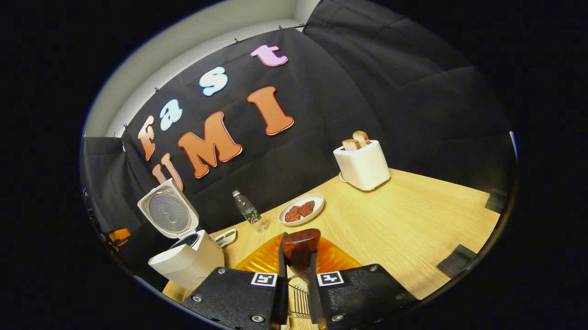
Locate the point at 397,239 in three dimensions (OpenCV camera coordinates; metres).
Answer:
(0.204, 0.165, 0.209)

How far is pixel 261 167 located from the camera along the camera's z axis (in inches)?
30.73

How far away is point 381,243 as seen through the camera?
0.23 m

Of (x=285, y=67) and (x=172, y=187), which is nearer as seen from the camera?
(x=172, y=187)

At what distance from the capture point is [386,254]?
0.19 metres

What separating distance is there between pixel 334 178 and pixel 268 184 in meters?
0.36

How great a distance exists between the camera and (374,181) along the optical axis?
1.359 feet

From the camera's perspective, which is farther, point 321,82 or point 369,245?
point 321,82

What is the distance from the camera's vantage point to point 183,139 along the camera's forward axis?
699mm

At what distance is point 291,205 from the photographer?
2.096 feet

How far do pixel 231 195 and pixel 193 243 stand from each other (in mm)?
494

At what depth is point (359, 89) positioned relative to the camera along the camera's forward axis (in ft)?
2.39

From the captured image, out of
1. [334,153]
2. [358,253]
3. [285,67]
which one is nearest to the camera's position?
[358,253]

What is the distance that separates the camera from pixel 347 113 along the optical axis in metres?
0.76

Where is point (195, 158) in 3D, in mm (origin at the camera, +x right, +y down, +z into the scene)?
(-606, -64, 732)

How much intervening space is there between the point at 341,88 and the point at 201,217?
131.2 centimetres

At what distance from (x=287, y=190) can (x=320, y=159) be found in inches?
10.59

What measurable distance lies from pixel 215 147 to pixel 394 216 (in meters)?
0.87

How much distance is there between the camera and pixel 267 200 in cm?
81.6

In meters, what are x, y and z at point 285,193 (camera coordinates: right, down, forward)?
(-0.056, 0.163, 0.815)

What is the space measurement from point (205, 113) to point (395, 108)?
106.7 cm

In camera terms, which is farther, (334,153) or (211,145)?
(211,145)

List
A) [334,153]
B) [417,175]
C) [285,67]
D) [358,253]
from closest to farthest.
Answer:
[358,253], [417,175], [334,153], [285,67]
